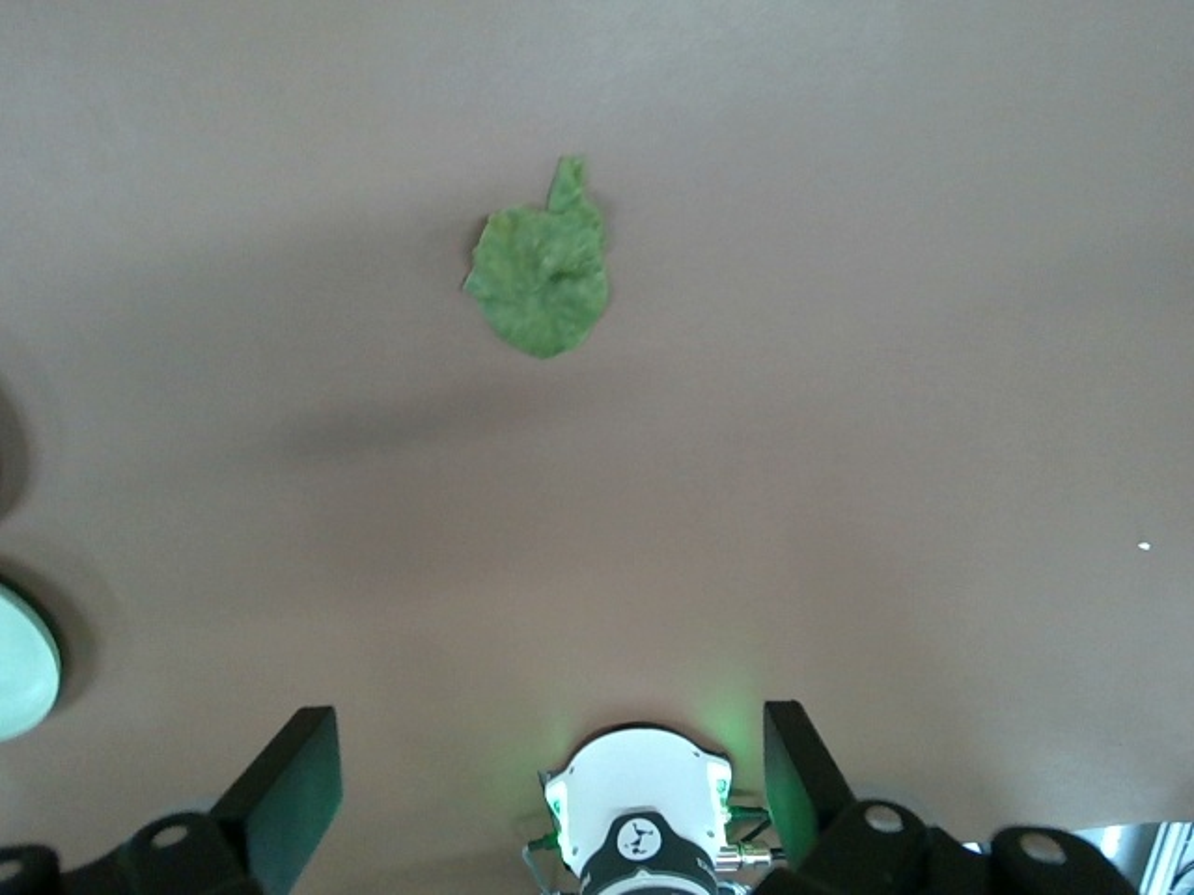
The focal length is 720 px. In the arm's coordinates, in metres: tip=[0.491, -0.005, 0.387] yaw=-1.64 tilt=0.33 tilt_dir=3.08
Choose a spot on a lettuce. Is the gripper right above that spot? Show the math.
Lettuce: at (541, 280)
Where the gripper would land: (577, 296)
Error right in the picture ≈ -0.024 m
Error up in the picture ≈ 0.013 m
Picture right, in the arm's axes = (cos(yaw), sin(yaw)) = (cos(-1.64), sin(-1.64)) = (-0.069, -0.998)
Picture up, in the arm's axes = (-sin(yaw), cos(yaw)) = (0.998, -0.069)
Move = error right × picture right + error up × picture up = -0.024 × (-0.069, -0.998) + 0.013 × (0.998, -0.069) = (0.015, 0.023) m
New position = tip + move = (0.491, -0.005) + (0.015, 0.023) = (0.506, 0.018) m
Distance to move = √(0.015² + 0.023²) = 0.027 m
Lined up (within 0.02 m)? 0.027 ≥ 0.02, so no
